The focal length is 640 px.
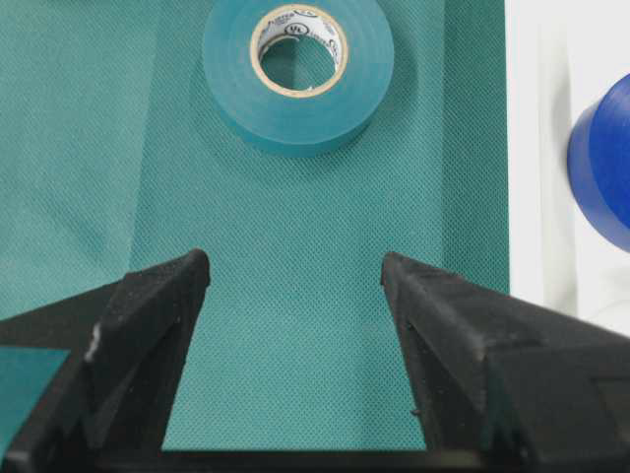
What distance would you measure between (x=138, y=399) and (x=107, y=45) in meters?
0.179

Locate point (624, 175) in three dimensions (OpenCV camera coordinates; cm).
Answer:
(11.7, -2.6, 23.8)

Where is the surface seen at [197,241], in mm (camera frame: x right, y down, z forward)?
(-43, -2, 245)

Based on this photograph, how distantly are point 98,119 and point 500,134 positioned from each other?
0.160 metres

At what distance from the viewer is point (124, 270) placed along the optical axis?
0.793 ft

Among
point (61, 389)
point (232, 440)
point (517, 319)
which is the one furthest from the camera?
point (232, 440)

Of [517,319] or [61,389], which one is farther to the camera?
[517,319]

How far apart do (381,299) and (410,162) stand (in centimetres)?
5.6

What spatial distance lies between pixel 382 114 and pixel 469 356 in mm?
174

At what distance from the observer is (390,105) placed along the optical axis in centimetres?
25.8

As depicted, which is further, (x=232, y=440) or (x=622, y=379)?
(x=232, y=440)

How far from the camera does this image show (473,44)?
264 mm

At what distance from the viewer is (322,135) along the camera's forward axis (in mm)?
237

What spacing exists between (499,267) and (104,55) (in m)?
0.177

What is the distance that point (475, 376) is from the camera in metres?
0.097

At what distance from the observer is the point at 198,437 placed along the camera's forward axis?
234mm

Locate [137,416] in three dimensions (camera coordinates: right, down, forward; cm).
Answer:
(-3.2, 3.2, 11.9)

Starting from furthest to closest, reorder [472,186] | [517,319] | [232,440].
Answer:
[472,186] → [232,440] → [517,319]

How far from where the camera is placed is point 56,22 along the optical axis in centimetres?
25.6

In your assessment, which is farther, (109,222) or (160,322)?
(109,222)

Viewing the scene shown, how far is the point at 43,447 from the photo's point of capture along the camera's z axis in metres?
0.077

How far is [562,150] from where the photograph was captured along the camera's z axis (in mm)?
259

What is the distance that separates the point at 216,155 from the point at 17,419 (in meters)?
0.183
